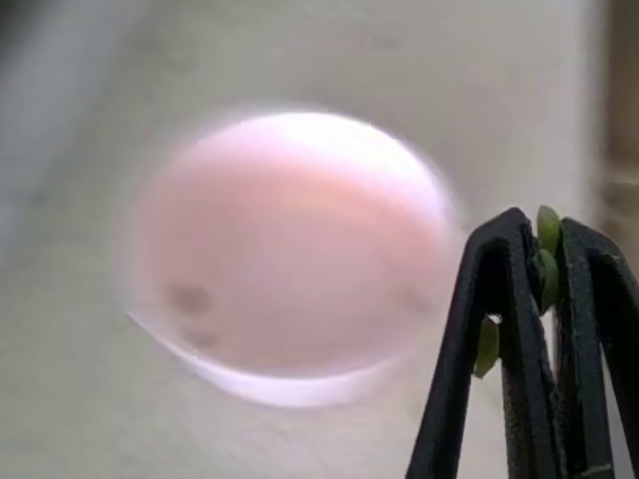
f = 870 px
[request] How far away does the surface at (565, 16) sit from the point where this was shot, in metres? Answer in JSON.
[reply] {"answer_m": 0.471}
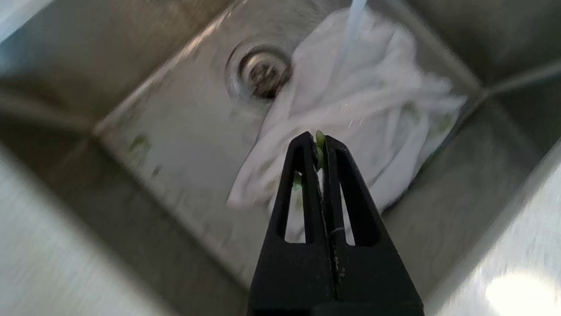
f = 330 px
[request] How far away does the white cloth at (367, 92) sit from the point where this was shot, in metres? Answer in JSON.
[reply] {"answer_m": 0.503}
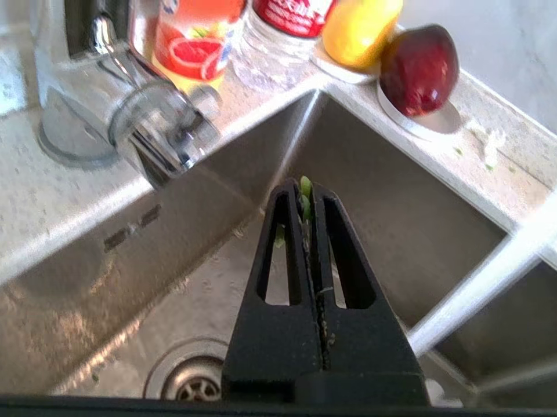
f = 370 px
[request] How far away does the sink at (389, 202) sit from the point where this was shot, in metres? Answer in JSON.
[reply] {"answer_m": 0.474}
